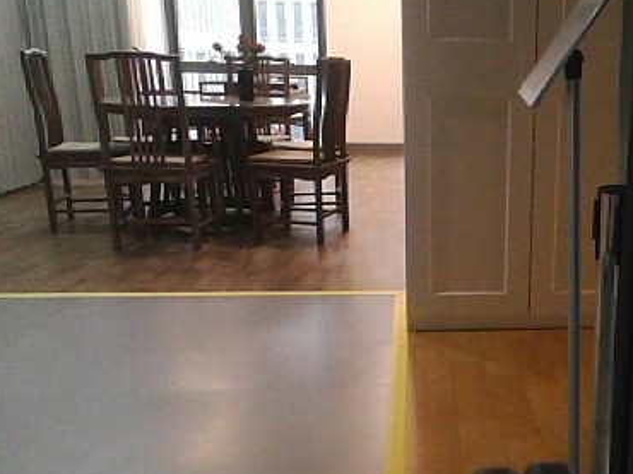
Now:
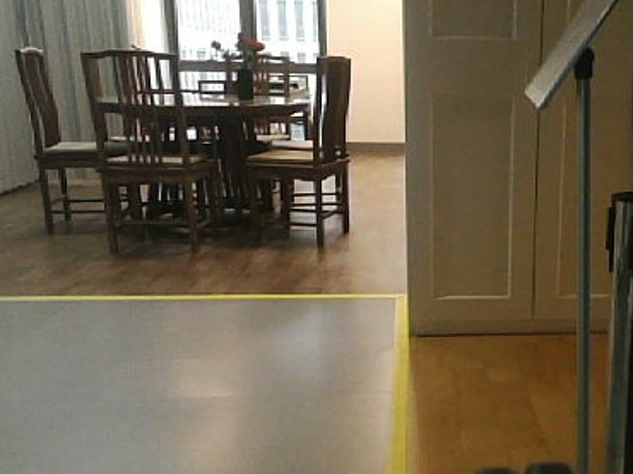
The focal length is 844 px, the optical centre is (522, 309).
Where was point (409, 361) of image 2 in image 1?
[408, 355]
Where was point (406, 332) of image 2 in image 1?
[405, 328]
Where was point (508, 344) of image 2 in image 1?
[505, 339]
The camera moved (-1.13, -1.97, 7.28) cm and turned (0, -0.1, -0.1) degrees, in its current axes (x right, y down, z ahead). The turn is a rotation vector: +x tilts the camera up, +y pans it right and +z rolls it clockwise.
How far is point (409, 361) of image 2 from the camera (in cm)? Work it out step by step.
In image 1: (408, 355)
Lens distortion: small
Corrected for the turn = (408, 355) rotated by (0, 0.1, 0.1) degrees = (409, 355)
Parallax in y = 355 − 361 = -6 px, too small to triangulate
Depth by eye ≈ 309.5 cm
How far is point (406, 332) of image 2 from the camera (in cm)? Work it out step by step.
In image 1: (405, 328)
Lens distortion: small
Corrected for the turn = (405, 328) rotated by (0, 0.1, 0.1) degrees = (406, 328)
Parallax in y = 328 − 332 = -4 px, too small to triangulate
Depth by eye ≈ 343.2 cm
